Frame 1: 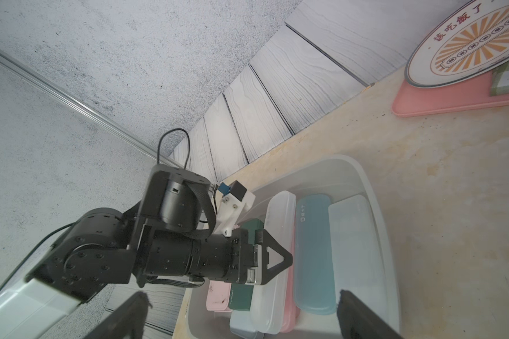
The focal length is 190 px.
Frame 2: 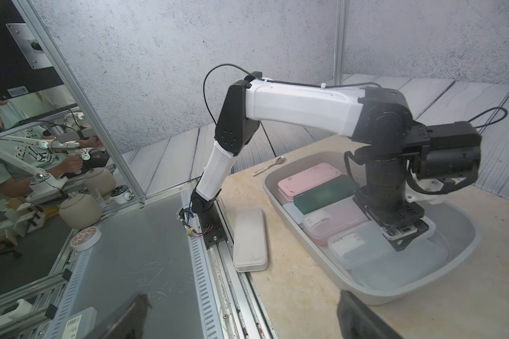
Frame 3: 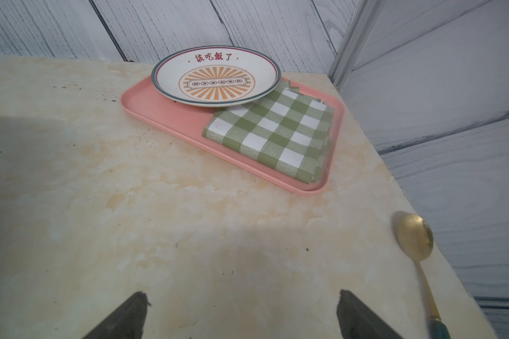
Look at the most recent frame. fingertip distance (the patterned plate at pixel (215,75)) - 33 cm.
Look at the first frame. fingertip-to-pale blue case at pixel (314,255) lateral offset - 13 cm to the right.
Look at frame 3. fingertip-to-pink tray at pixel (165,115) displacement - 11 cm to the left; 4 cm up; 22 cm forward.
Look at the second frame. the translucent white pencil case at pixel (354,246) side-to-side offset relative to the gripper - 25 cm to the right.
